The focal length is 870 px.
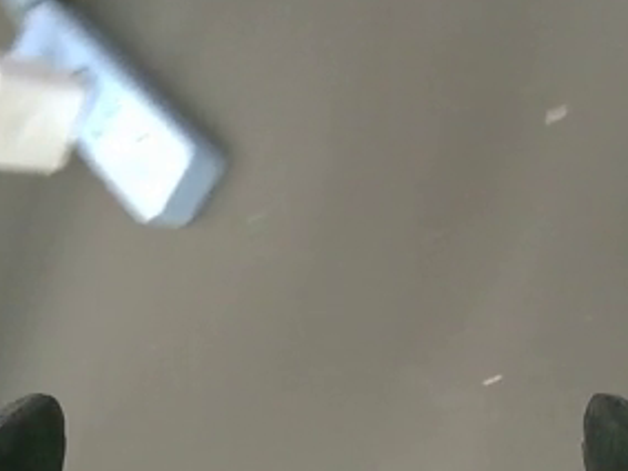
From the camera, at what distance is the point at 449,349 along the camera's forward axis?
0.353 m

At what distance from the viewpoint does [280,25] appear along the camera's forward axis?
437mm

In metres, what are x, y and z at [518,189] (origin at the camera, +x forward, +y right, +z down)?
(0.346, 0.081, -0.018)

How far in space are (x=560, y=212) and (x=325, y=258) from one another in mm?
113

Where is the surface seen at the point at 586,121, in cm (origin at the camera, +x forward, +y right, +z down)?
(33.3, 10.5, -4.4)

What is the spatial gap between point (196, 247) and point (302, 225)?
69 mm

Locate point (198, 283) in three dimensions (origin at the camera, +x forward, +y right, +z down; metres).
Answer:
(0.445, -0.058, 0.025)

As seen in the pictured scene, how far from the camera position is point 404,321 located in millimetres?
368

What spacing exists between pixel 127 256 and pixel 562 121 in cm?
25.1

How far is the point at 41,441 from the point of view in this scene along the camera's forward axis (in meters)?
0.136

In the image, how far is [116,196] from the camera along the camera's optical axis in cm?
49.3

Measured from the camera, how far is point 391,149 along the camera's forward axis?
0.386 m

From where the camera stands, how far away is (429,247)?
14.42 inches

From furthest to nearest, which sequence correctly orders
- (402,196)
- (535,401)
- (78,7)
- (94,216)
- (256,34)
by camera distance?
(78,7), (94,216), (256,34), (402,196), (535,401)

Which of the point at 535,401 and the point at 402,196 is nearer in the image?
the point at 535,401

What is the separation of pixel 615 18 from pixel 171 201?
22.1 cm

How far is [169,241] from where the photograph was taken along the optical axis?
462 millimetres

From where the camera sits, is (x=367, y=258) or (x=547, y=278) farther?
(x=367, y=258)

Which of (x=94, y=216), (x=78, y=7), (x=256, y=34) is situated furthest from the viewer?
(x=78, y=7)

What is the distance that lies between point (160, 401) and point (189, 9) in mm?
209

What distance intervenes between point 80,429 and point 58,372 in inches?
1.54

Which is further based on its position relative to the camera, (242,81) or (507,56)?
(242,81)

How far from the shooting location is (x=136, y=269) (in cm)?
47.5
